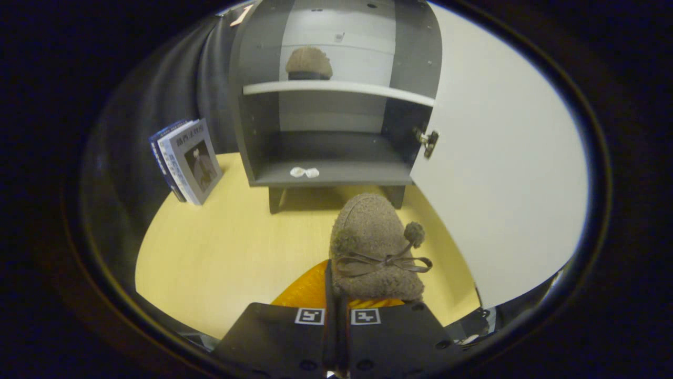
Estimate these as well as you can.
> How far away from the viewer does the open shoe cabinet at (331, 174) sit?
34.1 centimeters.
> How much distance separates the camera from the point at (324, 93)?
44.5 centimeters.
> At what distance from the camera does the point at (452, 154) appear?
22.8 centimeters.
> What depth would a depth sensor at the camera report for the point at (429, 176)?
29.6 centimeters.
